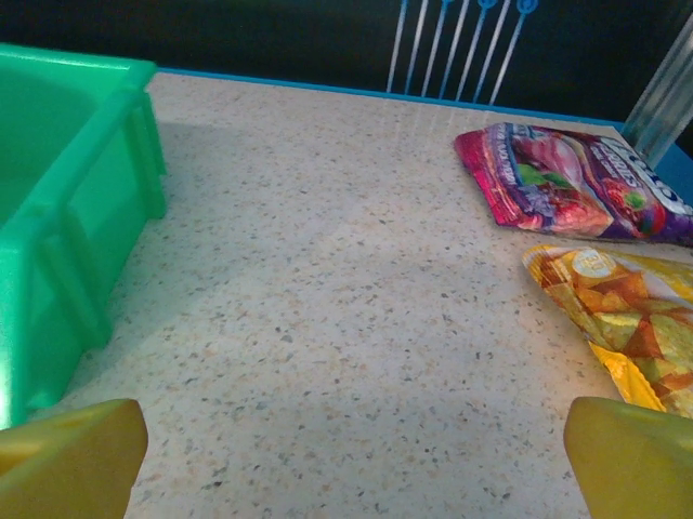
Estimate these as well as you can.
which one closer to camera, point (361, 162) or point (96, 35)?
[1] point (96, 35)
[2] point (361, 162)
[2] point (361, 162)

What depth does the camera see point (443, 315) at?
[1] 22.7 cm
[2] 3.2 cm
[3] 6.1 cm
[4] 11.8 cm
[1] 22.7 cm

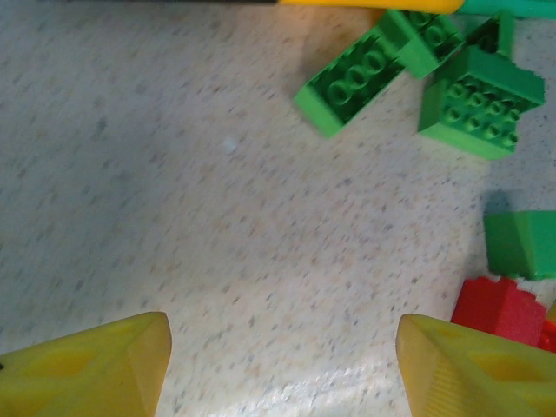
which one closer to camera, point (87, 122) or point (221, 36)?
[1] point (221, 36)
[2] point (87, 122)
[2] point (87, 122)

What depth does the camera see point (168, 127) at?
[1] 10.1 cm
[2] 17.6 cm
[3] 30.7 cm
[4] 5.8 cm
[2] 17.6 cm

